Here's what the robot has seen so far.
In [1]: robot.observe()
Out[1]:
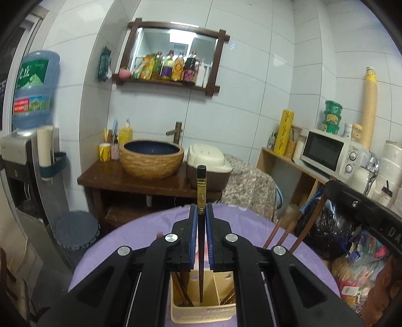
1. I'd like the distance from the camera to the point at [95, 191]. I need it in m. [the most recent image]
That's 0.68m.
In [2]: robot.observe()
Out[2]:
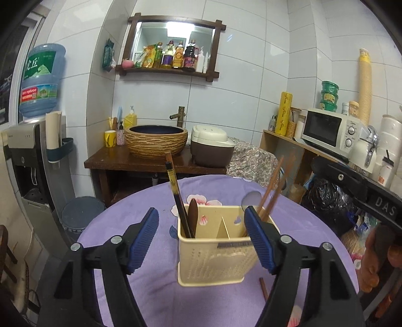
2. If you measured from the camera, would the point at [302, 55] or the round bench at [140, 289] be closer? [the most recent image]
The round bench at [140, 289] is nearer the lens.
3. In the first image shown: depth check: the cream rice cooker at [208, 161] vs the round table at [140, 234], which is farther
That's the cream rice cooker.
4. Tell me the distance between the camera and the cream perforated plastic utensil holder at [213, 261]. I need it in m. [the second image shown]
About 0.19m.
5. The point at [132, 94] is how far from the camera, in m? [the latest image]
Its depth is about 0.96m.
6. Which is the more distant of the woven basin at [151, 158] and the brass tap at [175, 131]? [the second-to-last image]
Probably the brass tap.
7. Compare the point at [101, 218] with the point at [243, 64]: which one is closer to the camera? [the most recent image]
Looks like the point at [101, 218].
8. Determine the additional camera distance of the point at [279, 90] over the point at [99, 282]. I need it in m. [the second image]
That's about 0.96m.
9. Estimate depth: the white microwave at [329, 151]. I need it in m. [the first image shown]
I'd say 0.69m.
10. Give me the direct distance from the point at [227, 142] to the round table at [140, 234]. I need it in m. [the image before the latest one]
They're about 0.96m apart.
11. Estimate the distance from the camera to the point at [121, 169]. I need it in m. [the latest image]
Around 0.71m.
